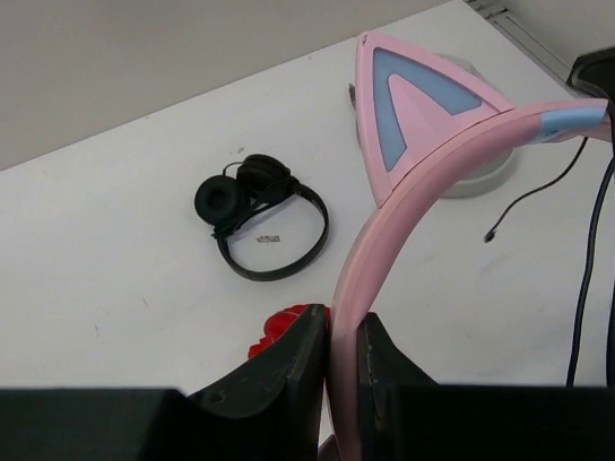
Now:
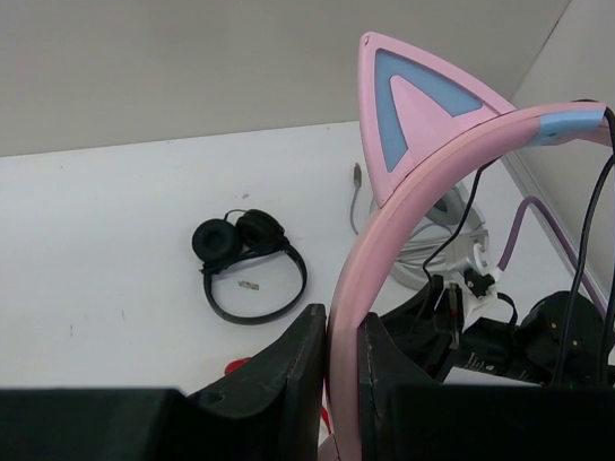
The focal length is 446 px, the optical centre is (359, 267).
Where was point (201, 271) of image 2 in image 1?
[213, 236]
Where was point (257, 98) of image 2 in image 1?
[224, 40]
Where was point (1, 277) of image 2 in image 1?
[13, 293]
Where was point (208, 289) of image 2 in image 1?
[226, 253]
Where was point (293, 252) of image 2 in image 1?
[306, 191]
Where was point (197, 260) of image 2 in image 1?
[205, 225]
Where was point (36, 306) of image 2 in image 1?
[54, 313]
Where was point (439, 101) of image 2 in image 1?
moved
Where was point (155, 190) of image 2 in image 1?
[145, 167]
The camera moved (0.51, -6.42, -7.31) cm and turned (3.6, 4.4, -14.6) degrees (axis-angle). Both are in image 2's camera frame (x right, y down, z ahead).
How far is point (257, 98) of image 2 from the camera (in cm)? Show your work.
Same point in image 1: (224, 40)
Lens distortion: small
With the camera's turn undone = (224, 40) rotated by (-3.6, -4.4, 14.6) degrees = (249, 39)
Shift in y = 39 − 98 = -59 px
Pixels from centre = 39 − 267 = -228 px
Depth = (focal length × move down − pixels from centre × move ahead) / shift = (446 × (-6.42) − (-228) × (-7.31)) / (-59) = (-2863.32 − 1666.68) / (-59) = -4530 / (-59) = 76.8 cm
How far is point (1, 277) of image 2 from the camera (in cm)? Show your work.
Same point in image 1: (13, 293)
Lens distortion: small
With the camera's turn undone = (13, 293) rotated by (-3.6, -4.4, 14.6) degrees = (-44, 225)
Shift in y = 225 − 277 = -52 px
Pixels from centre = 225 − 267 = -42 px
Depth = (focal length × move down − pixels from centre × move ahead) / shift = (446 × (-6.42) − (-42) × (-7.31)) / (-52) = (-2863.32 − 307.02) / (-52) = -3170.34 / (-52) = 61.0 cm
